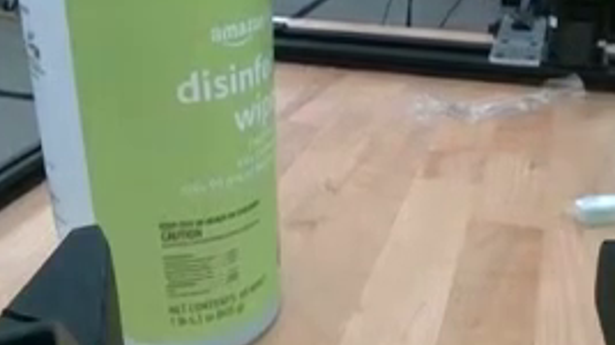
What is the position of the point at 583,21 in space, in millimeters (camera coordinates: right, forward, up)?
(267, 692, 146)

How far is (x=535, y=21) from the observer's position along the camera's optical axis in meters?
0.813

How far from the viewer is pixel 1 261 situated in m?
0.452

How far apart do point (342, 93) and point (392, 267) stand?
30.2 cm

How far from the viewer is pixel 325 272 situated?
0.432m

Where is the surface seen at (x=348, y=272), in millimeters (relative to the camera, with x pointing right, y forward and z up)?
(25, 431, -57)

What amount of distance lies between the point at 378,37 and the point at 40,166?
0.399 m

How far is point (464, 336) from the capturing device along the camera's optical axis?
375mm

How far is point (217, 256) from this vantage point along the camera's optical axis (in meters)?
0.342

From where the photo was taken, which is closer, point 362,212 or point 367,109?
point 362,212

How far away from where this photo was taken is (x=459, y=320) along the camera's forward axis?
1.270ft

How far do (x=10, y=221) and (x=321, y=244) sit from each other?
200mm

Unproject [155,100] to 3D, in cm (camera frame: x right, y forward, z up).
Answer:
(-5.9, 30.2, 2.9)

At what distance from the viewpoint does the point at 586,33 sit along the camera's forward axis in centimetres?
69.3

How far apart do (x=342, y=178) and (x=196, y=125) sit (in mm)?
242

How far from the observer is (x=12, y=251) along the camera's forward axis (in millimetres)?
459

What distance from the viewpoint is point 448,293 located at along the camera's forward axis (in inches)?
16.09

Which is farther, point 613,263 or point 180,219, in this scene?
point 180,219

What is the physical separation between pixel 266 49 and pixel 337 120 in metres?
0.323

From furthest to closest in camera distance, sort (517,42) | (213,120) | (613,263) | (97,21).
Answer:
(517,42) → (213,120) → (97,21) → (613,263)

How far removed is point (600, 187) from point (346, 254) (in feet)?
0.659

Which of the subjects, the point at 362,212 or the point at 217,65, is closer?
the point at 217,65

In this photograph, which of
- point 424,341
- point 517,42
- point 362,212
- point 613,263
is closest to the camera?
point 613,263
